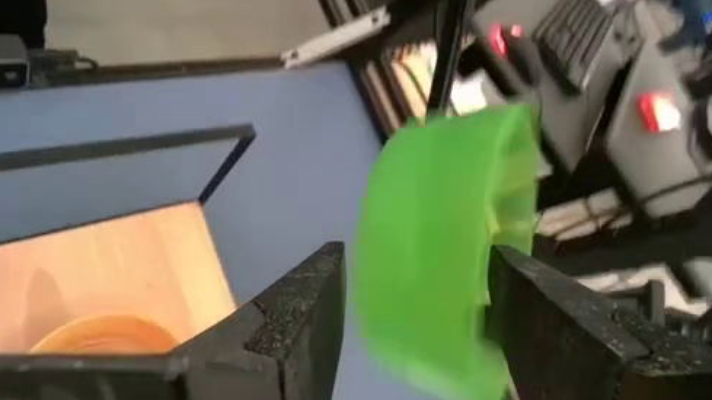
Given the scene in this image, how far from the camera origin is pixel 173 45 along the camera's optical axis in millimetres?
1383

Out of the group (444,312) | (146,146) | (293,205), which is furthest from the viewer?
(293,205)

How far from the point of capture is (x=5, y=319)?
345 millimetres

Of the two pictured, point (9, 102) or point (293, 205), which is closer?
point (9, 102)

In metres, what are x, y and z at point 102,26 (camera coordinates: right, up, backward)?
(-0.685, 0.470, -1.275)

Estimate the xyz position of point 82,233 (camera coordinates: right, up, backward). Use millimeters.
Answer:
(-222, -27, -391)

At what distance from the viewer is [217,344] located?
0.062 m

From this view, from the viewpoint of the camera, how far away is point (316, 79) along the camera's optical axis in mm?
692

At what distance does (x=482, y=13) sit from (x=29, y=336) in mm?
860

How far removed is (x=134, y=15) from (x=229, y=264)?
1.135 meters

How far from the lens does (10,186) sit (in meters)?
0.407

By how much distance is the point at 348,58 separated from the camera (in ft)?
2.366

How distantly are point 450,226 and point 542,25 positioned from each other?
1.026 metres

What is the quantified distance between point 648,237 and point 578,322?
455 millimetres

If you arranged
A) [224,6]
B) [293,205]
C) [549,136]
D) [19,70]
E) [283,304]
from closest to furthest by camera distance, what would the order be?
[283,304] < [19,70] < [293,205] < [549,136] < [224,6]

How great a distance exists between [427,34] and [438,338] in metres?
0.580

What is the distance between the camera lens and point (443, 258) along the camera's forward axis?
0.129 m

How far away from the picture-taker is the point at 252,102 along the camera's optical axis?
1.990ft

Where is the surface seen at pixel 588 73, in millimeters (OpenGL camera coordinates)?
(525, 285, -1027)

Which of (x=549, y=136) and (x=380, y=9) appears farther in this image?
(x=549, y=136)

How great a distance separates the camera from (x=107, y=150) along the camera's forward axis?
293 mm

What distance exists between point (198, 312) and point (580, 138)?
831 mm

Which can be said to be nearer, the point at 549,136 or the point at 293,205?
the point at 293,205
